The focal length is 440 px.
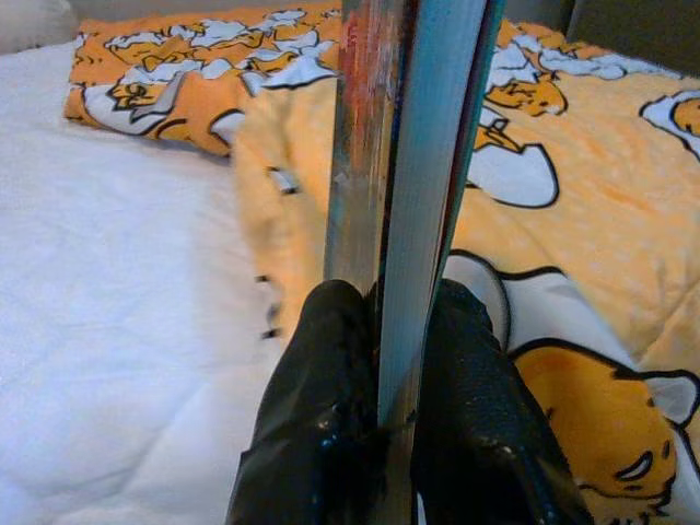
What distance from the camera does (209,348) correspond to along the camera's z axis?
0.323m

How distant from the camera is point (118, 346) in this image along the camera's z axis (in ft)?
1.081

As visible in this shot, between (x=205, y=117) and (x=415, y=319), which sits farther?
(x=205, y=117)

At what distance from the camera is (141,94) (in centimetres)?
59.4

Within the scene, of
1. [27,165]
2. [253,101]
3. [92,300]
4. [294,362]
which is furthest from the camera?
[27,165]

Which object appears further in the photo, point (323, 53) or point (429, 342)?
point (323, 53)

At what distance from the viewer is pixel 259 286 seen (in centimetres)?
34.9

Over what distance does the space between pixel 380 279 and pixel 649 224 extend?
42.2cm

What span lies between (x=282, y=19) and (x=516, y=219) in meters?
0.938

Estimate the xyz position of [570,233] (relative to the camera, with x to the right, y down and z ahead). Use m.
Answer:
(0.194, -0.022, 0.385)

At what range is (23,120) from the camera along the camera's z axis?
0.685m

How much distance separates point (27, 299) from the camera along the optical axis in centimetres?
37.4

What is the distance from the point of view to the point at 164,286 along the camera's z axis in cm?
37.5

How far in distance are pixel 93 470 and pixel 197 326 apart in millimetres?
111

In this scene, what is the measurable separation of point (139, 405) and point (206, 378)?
0.045 m

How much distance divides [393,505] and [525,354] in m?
0.247

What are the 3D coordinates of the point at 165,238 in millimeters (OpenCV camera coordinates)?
(-175, -19, 426)

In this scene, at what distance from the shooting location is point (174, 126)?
1.781 ft

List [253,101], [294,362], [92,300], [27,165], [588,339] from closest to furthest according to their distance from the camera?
[294,362], [588,339], [92,300], [253,101], [27,165]

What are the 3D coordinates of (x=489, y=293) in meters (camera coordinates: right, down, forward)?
(0.099, 0.024, 0.311)

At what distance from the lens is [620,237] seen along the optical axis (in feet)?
1.249

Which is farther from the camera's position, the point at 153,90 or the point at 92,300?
the point at 153,90

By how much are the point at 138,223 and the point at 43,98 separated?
1.619 feet
